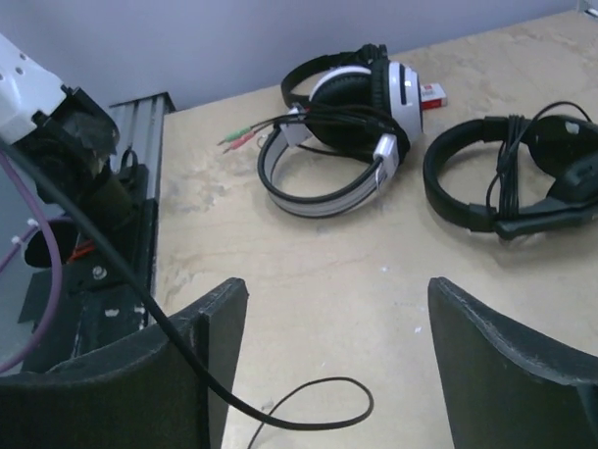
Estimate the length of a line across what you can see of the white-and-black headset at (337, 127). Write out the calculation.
Real size ≈ 20.3 cm
Edges: (282, 208), (386, 57)
Size in the image = √((386 - 282)² + (208 - 57)²) = 183 px
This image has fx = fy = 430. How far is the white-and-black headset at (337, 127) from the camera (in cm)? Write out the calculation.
Distance = focal length × real size / size in the image = 430 × 20.3 / 183 = 47.7 cm
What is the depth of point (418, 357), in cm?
34.5
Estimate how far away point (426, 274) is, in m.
0.397
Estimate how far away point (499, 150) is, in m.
0.499
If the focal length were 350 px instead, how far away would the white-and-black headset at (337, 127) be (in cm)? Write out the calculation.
Distance = focal length × real size / size in the image = 350 × 20.3 / 183 = 38.8 cm
